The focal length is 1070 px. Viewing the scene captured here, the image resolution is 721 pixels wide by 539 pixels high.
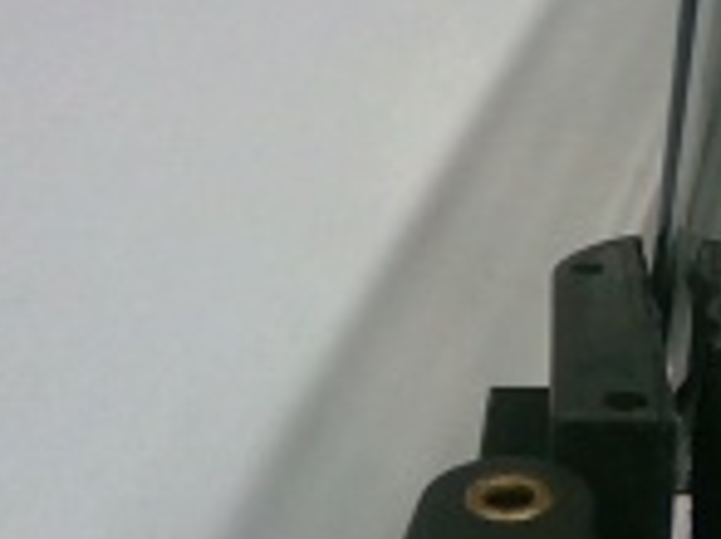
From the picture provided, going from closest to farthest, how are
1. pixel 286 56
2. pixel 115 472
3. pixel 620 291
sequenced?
pixel 620 291 → pixel 115 472 → pixel 286 56

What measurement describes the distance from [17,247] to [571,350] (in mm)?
160

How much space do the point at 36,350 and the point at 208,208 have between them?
42 millimetres

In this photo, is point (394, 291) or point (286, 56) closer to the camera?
point (394, 291)

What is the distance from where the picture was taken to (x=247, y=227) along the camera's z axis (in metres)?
0.215

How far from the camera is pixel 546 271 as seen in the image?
7.67 inches

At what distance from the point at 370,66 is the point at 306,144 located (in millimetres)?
27

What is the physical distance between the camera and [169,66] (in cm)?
25.2

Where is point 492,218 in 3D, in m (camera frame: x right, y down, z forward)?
(0.026, -0.010, 0.205)

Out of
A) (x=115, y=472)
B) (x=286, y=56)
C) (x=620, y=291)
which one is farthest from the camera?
(x=286, y=56)

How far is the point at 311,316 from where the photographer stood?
0.197 meters

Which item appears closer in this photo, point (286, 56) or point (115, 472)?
point (115, 472)

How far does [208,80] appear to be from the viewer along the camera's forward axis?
0.246m

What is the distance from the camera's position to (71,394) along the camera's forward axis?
19.5 centimetres

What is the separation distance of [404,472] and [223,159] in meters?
0.086

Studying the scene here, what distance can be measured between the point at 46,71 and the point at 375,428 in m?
0.127

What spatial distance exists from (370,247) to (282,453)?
4.6 centimetres

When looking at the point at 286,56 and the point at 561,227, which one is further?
the point at 286,56

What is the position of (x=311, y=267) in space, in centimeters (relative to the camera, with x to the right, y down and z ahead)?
(-0.8, 0.0, 20.5)

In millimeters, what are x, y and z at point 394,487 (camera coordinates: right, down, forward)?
(6, 35, 171)

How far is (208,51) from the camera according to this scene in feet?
0.832

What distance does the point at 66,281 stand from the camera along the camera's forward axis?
21.3 cm

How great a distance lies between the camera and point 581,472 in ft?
0.246
